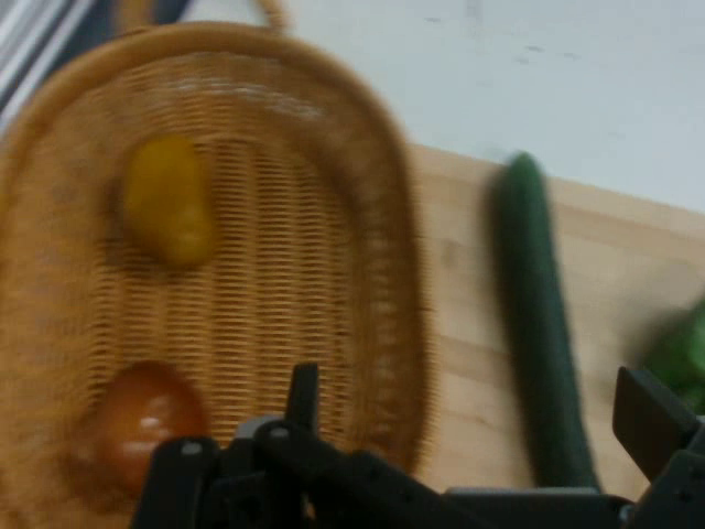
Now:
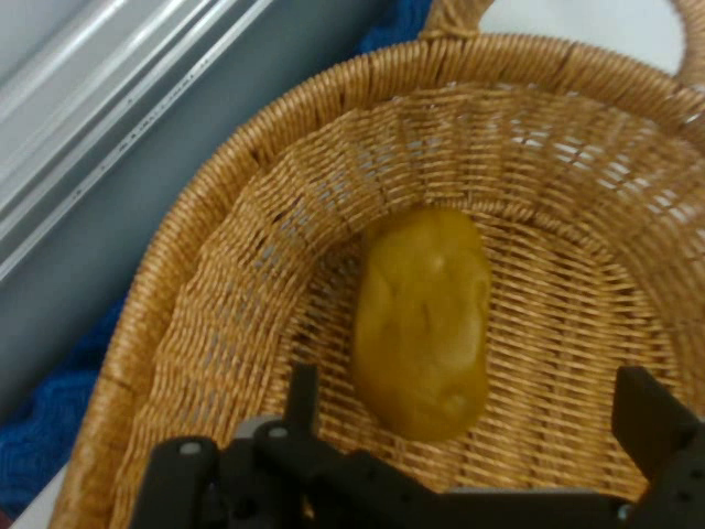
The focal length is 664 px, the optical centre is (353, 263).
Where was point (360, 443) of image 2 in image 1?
[156, 293]
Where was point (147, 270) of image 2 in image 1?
out of view
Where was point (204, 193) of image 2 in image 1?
[7, 148]
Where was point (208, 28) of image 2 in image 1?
[14, 77]
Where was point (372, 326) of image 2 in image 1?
[133, 206]
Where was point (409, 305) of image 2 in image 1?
[151, 188]
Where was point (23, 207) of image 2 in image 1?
out of view
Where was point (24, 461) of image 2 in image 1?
out of view
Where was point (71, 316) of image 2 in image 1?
out of view
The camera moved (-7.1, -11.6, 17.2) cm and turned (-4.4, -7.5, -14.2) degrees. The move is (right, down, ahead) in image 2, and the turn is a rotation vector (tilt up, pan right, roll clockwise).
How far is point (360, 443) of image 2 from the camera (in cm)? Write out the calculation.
Match in image 1: (156, 293)
Lens distortion: small
Without the rotation = (156, 293) rotated by (4.4, 7.5, 14.2) degrees = (251, 205)
Disparity in y = 205 - 443 = -238 px
Pixels from centre = 205 - 263 = -58 px
Depth = (focal length * move down - pixels from centre * move ahead) / disparity = (664 * (-11.6) - (-58) * 17.2) / (-238) = (-7702.4 - (-997.6)) / (-238) = -6704.8 / (-238) = 28.2 cm
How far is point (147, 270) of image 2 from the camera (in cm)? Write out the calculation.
Match in image 1: out of view, so can't triangulate
Estimated depth: about 22.8 cm
